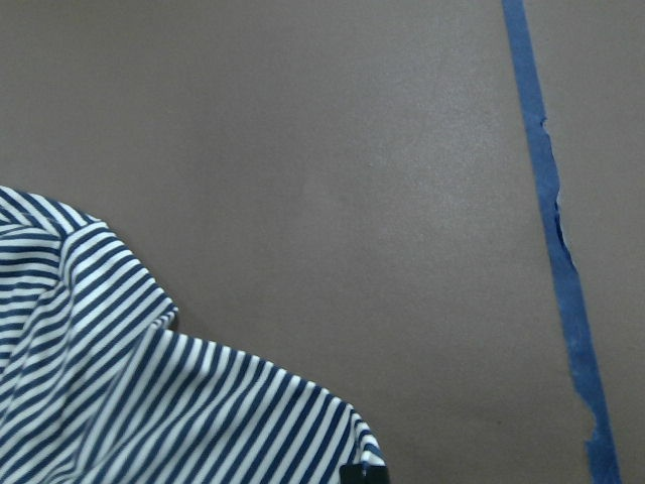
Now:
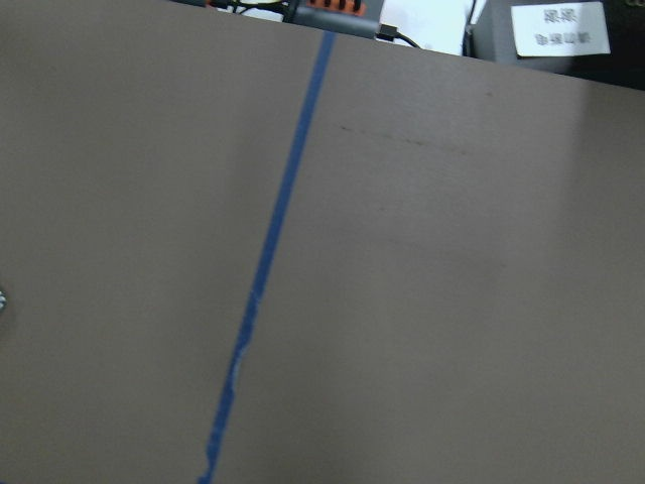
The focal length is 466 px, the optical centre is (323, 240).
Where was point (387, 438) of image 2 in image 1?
out of view
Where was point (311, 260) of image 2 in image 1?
[591, 51]
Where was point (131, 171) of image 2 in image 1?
[269, 27]
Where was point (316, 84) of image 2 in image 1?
out of view
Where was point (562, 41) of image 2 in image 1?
out of view
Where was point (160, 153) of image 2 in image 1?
out of view
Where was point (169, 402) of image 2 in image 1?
[457, 325]
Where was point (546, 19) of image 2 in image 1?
out of view
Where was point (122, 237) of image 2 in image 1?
[284, 108]
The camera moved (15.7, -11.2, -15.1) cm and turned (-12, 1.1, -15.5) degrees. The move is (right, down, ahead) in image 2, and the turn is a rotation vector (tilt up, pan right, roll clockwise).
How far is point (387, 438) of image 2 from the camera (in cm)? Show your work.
Same point in image 1: out of view, so can't triangulate
Estimated depth: about 33.4 cm
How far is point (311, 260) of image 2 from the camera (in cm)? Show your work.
Same point in image 1: (591, 51)
Lens distortion: small
Without the rotation = (591, 51) rotated by (12, -1.1, 15.5) degrees = (662, 19)
Shift in x = 662 - 311 = 351 px
Pixels from centre = 662 - 323 = 339 px
Depth = (focal length * move right - pixels from centre * move ahead) / shift = (466 * 15.7 - 339 * (-15.1)) / 351 = (7316.2 - (-5118.9)) / 351 = 12435.1 / 351 = 35.4 cm
